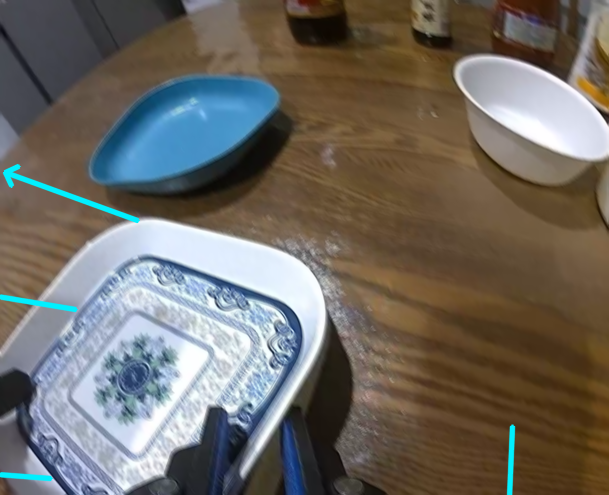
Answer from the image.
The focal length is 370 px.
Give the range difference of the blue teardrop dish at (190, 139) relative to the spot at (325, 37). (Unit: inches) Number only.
-3.0
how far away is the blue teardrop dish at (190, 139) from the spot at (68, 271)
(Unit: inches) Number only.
5.6
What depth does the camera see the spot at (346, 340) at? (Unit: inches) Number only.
6.5
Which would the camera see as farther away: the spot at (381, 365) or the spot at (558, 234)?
spot at (558, 234)
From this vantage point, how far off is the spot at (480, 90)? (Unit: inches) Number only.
9.2
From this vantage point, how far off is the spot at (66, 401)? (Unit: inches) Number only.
5.2
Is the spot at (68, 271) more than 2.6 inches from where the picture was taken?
yes
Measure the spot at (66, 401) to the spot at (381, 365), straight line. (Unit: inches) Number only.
5.8
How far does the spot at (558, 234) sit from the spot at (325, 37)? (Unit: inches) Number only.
11.3
